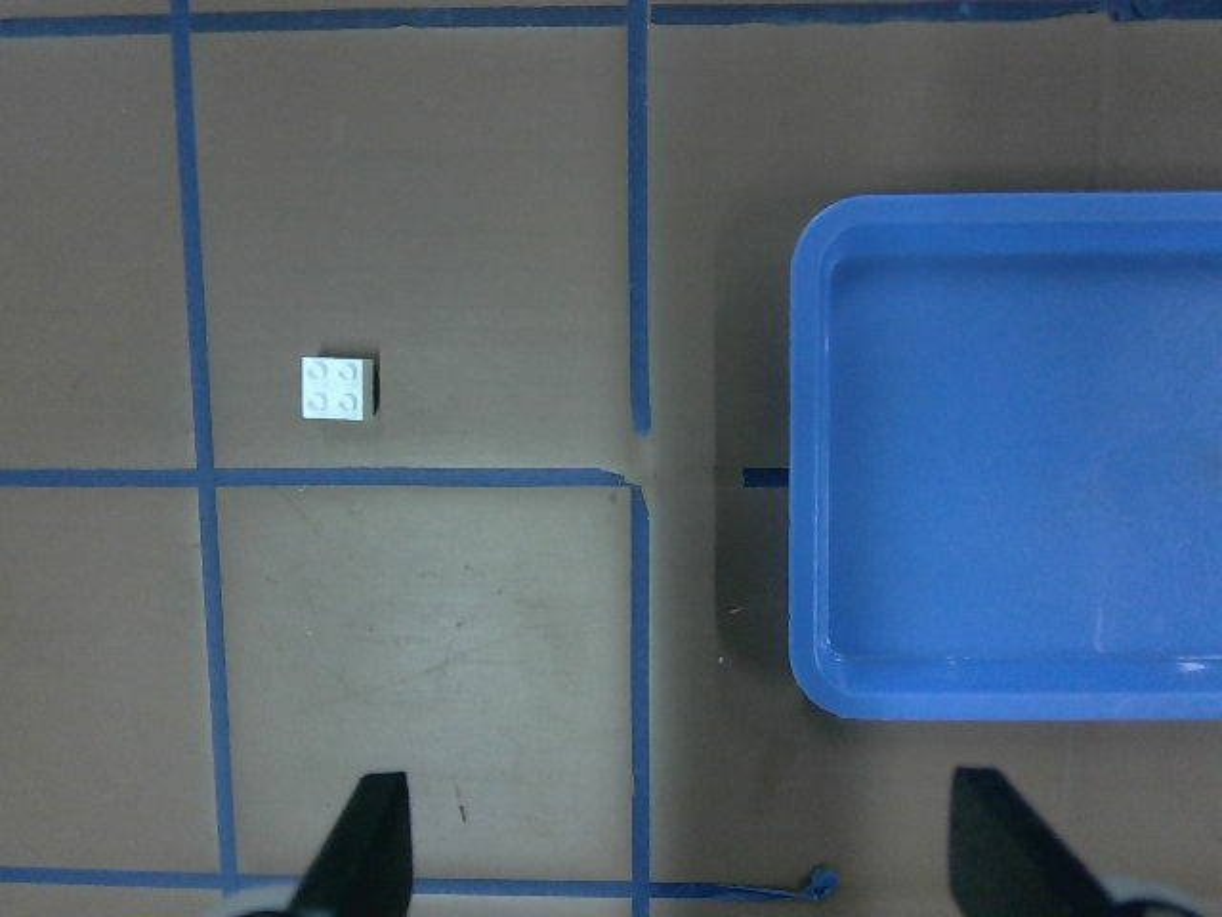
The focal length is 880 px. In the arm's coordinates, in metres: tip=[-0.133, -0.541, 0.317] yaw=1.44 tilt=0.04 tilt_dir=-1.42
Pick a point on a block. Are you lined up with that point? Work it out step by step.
Block: at (337, 383)
Going straight down, the gripper lands at: (661, 497)
Gap right in the image ≈ -0.170 m
Gap up in the image ≈ 0.064 m
Image right, in the arm's axes = (cos(yaw), sin(yaw)) = (cos(1.44), sin(1.44)) = (0.130, 0.991)
Image up, in the arm's axes = (-sin(yaw), cos(yaw)) = (-0.991, 0.130)
Move = gap right × image right + gap up × image up = -0.170 × (0.130, 0.991) + 0.064 × (-0.991, 0.130) = (-0.086, -0.160) m
Goal = tip + move = (-0.133, -0.541) + (-0.086, -0.160) = (-0.219, -0.701) m
Distance to move = √((-0.086)² + (-0.160)²) = 0.182 m
Lined up (within 0.02 m)? 0.182 ≥ 0.02, so no
